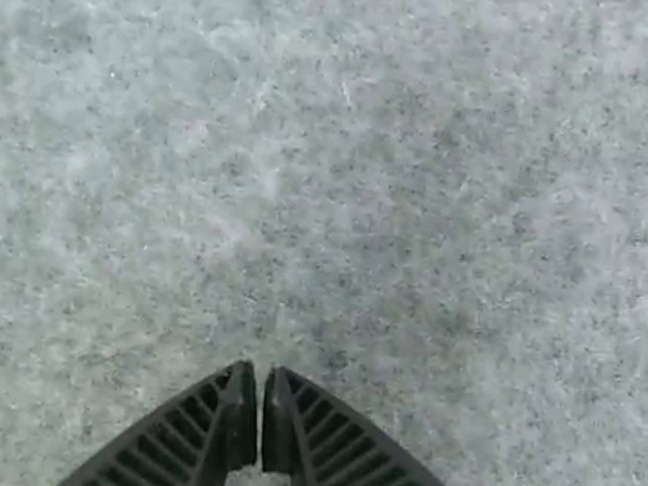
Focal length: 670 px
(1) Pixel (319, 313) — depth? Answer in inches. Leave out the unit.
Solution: 6.6
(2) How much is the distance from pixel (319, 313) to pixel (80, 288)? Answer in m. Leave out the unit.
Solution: 0.059
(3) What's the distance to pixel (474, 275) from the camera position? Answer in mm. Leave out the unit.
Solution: 181
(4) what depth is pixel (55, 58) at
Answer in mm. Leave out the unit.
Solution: 173
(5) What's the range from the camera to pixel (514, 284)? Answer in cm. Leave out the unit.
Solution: 18.3
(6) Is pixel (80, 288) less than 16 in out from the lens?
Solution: Yes.
